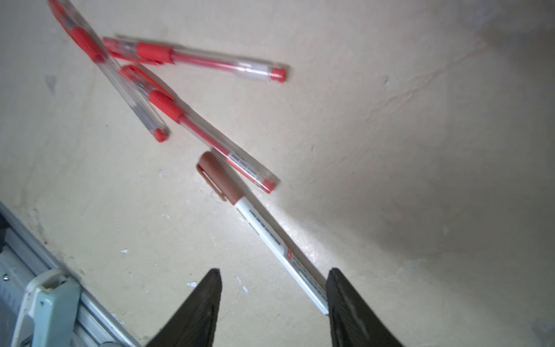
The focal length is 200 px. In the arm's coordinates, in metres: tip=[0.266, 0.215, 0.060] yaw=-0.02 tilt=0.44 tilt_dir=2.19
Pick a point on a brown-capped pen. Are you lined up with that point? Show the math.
Brown-capped pen: pixel (261, 228)
Spot straight below the gripper: (293, 237)
Offset right in the picture ≈ -0.024 m
Offset up in the picture ≈ 0.006 m
Picture right, in the arm's axes = (cos(yaw), sin(yaw)) = (cos(-0.02), sin(-0.02)) = (1.000, -0.020)
Picture up, in the arm's axes = (-sin(yaw), cos(yaw)) = (0.020, 1.000)
Move = offset right × picture right + offset up × picture up = -0.024 × (1.000, -0.020) + 0.006 × (0.020, 1.000) = (-0.024, 0.006) m
Target = tip + move = (0.266, 0.215) + (-0.024, 0.006) = (0.242, 0.221) m
Distance to move = √((-0.024)² + 0.006²) = 0.025 m
Lined up (within 0.02 m)? 0.025 ≥ 0.02, so no
